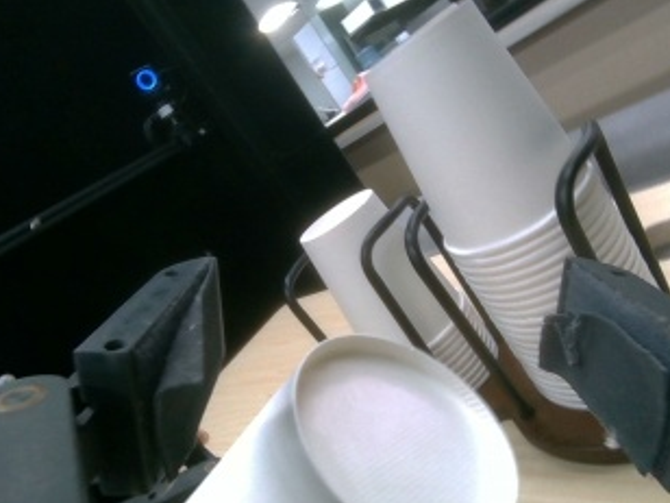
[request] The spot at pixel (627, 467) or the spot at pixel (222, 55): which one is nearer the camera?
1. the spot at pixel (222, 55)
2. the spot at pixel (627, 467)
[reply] 2
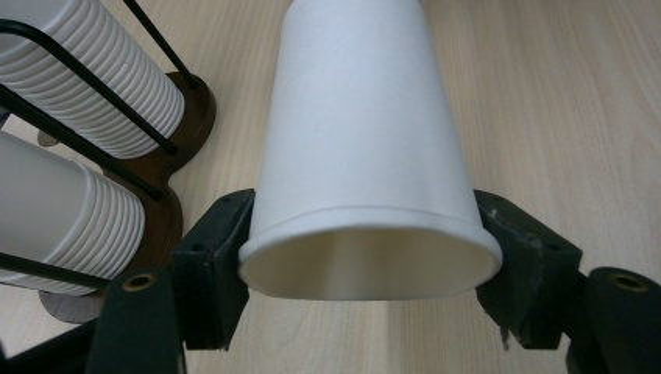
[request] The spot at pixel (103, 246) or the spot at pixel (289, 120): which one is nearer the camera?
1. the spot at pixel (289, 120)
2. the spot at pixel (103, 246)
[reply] 1
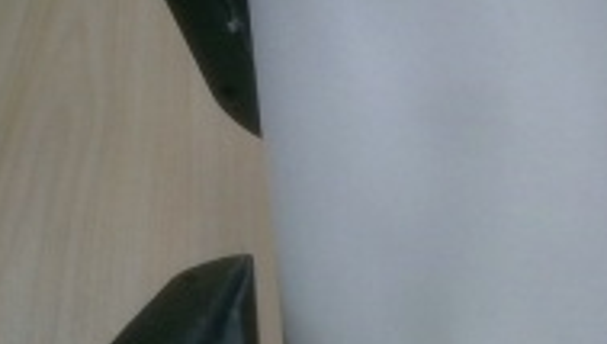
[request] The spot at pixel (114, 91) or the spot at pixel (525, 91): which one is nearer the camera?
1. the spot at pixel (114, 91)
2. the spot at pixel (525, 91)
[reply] 2
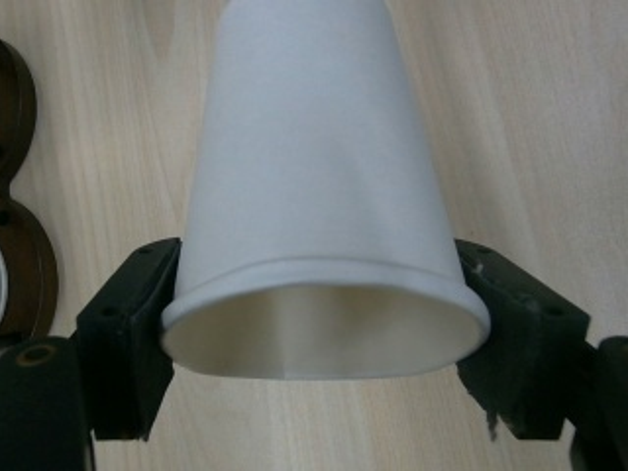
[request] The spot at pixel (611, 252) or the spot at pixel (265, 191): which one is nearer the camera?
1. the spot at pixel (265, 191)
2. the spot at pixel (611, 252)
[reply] 1
